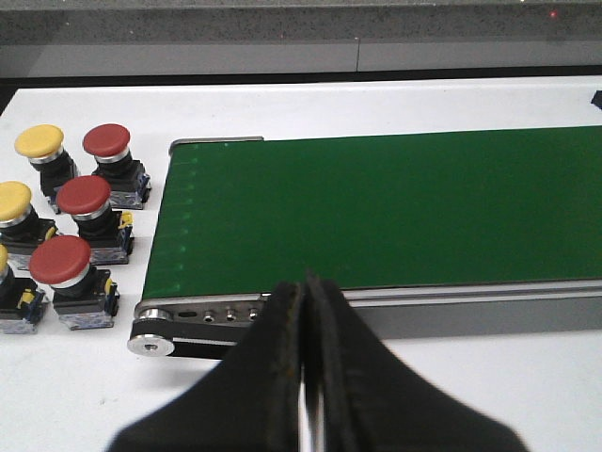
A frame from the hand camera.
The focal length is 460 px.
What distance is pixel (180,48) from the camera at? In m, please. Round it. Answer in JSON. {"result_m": 0.54}
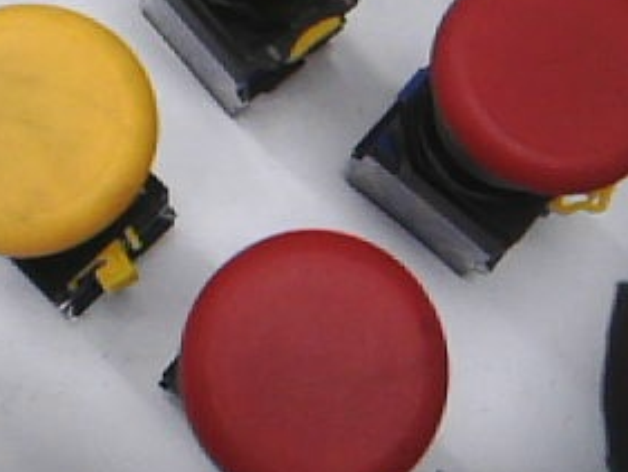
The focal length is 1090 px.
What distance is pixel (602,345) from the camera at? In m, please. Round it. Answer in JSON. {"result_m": 0.24}
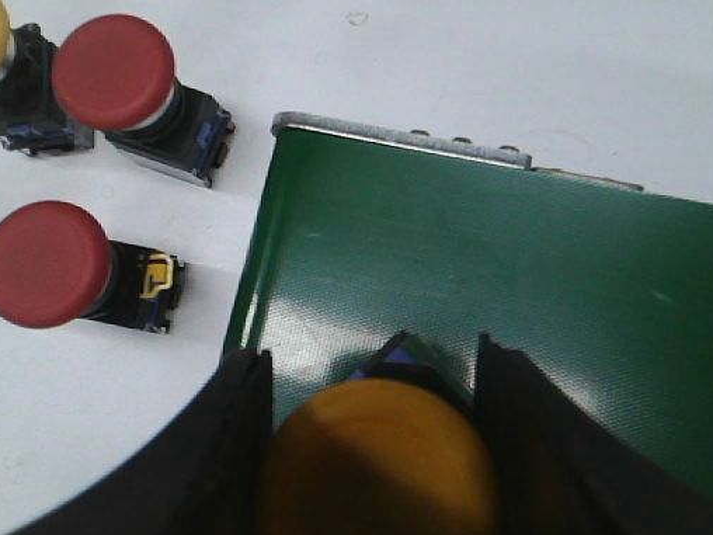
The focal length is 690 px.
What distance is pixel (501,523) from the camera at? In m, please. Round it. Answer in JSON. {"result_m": 0.11}
